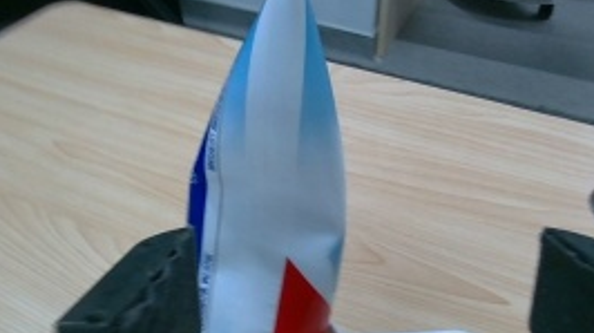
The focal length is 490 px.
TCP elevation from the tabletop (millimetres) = 138
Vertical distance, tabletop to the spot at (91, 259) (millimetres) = 0
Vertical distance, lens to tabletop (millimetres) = 227
